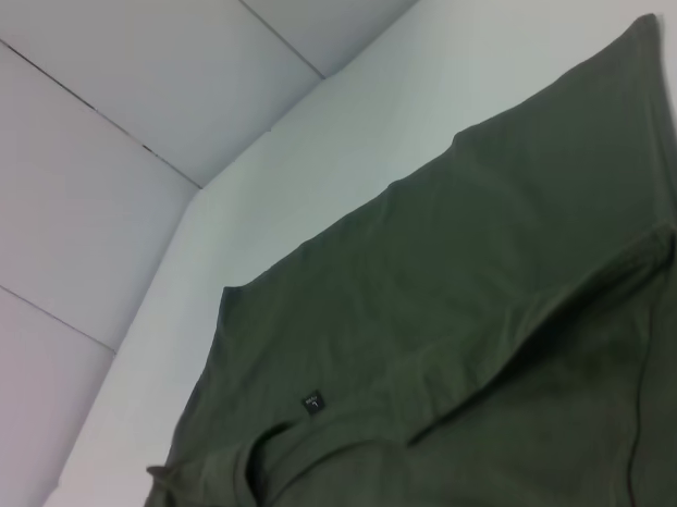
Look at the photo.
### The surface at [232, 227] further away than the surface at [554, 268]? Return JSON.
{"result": true}

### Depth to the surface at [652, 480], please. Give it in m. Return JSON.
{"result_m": 0.267}

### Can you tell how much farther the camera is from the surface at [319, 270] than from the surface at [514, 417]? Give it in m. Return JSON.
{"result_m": 0.297}

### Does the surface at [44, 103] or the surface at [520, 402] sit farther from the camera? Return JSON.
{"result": "surface at [44, 103]"}

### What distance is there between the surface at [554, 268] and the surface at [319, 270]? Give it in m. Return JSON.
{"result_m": 0.290}

